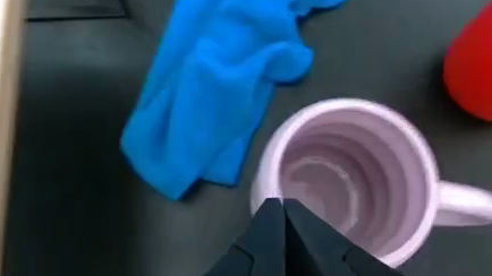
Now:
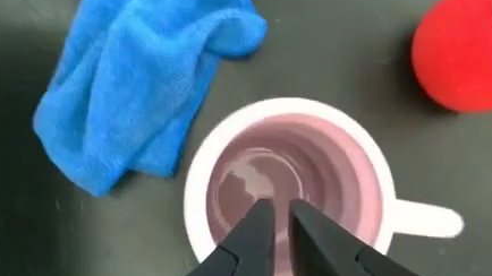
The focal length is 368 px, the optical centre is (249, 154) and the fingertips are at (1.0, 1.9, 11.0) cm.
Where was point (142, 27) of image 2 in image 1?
[211, 61]
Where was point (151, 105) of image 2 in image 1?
[217, 125]
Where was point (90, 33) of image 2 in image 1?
[168, 68]
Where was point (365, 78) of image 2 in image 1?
[404, 96]
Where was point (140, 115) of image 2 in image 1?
[208, 133]
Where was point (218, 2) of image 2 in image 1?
[271, 38]
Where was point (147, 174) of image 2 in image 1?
[215, 183]
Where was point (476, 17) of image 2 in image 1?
out of view
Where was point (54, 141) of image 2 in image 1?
[139, 155]
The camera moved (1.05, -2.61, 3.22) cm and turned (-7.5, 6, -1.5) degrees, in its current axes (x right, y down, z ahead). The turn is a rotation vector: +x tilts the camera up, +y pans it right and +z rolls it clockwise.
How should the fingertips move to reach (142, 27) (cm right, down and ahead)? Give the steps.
Same point in image 1: (211, 61)
Lens distortion: small
Without the rotation = (211, 61) rotated by (7.5, -6, 1.5) degrees = (172, 4)
Disparity in x = 172 - 142 = 30 px
Pixels from centre = 172 - 249 = -77 px
Depth = (focal length * move right - pixels from centre * move ahead) / disparity = (368 * 1.05 - (-77) * 3.22) / 30 = (386.4 - (-247.94)) / 30 = 634.34 / 30 = 21.1 cm
Right of the camera = (x - centre x) * depth / focal length = (142 - 249) * 21.1 / 368 = -6.1 cm
Down from the camera = (y - centre y) * depth / focal length = (27 - 154) * 21.1 / 368 = -7.3 cm
From the fingertips = (right, down, depth) - fingertips = (-6.1, -7.3, 21.1) - (1.0, 1.9, 11.0) = (-7.1, -9.2, 10.1) cm
Is that point where the fingertips would close? no
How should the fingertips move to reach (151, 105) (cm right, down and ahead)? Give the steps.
Same point in image 1: (217, 125)
Lens distortion: small
Without the rotation = (217, 125) rotated by (7.5, -6, 1.5) degrees = (178, 74)
Disparity in y = 74 - 105 = -31 px
Pixels from centre = 74 - 154 = -80 px
Depth = (focal length * move down - pixels from centre * move ahead) / disparity = (368 * (-2.61) - (-80) * 3.22) / (-31) = (-960.48 - (-257.6)) / (-31) = -702.88 / (-31) = 22.7 cm
Right of the camera = (x - centre x) * depth / focal length = (151 - 249) * 22.7 / 368 = -6.0 cm
Down from the camera = (y - centre y) * depth / focal length = (105 - 154) * 22.7 / 368 = -3.0 cm
From the fingertips = (right, down, depth) - fingertips = (-6.0, -3.0, 22.7) - (1.0, 1.9, 11.0) = (-7.0, -4.9, 11.7) cm
Is that point where the fingertips would close? no
